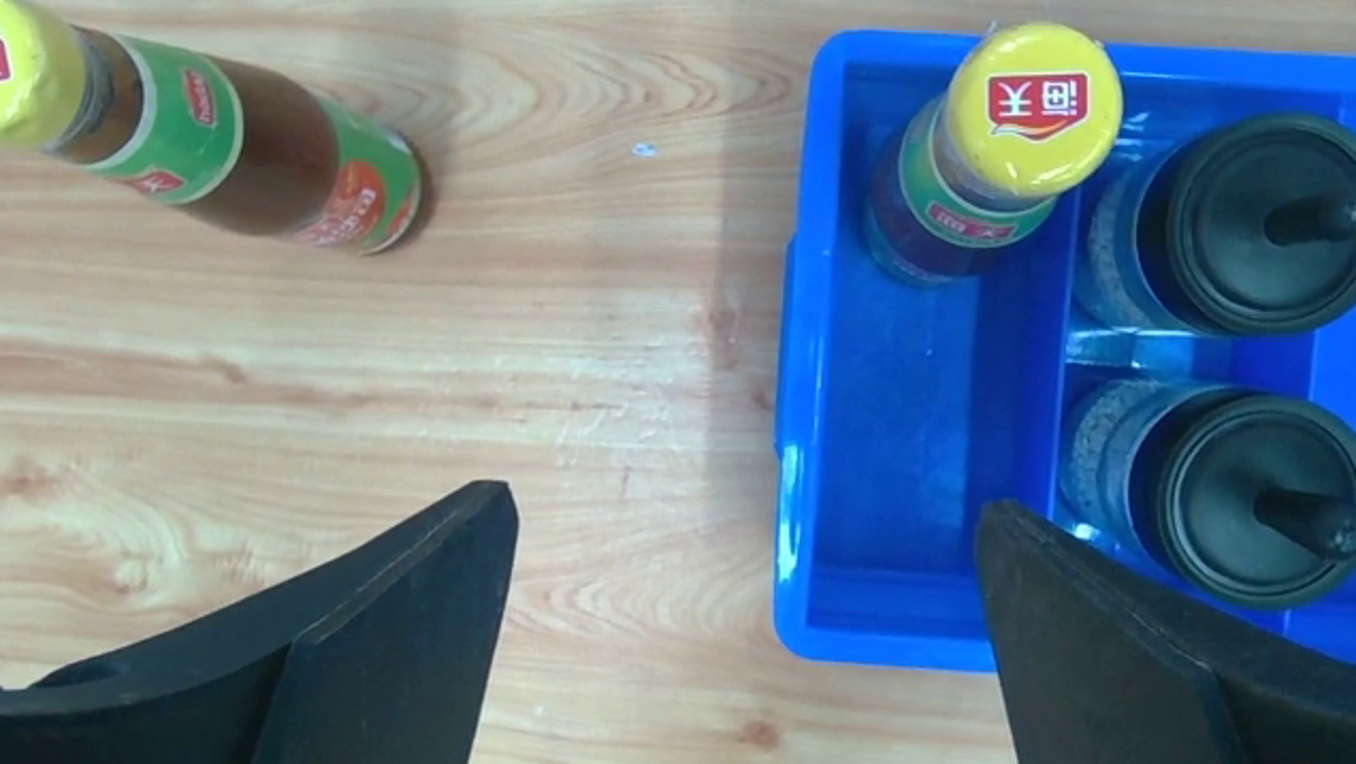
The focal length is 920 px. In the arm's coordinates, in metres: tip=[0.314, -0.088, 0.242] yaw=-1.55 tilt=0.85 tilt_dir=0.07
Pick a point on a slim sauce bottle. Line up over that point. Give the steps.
Slim sauce bottle: pixel (192, 126)
Where the gripper would land: (775, 433)
Error right in the picture ≈ -0.149 m
Error up in the picture ≈ 0.084 m
Picture right, in the arm's axes = (cos(yaw), sin(yaw)) = (cos(-1.55), sin(-1.55)) = (0.021, -1.000)
Picture up, in the arm's axes = (-sin(yaw), cos(yaw)) = (1.000, 0.021)
Move = error right × picture right + error up × picture up = -0.149 × (0.021, -1.000) + 0.084 × (1.000, 0.021) = (0.081, 0.151) m
Target = tip + move = (0.314, -0.088) + (0.081, 0.151) = (0.395, 0.063) m
Length of the move = √(0.081² + 0.151²) = 0.171 m
Lined up to begin with (within 0.02 m)? 0.171 ≥ 0.02, so no
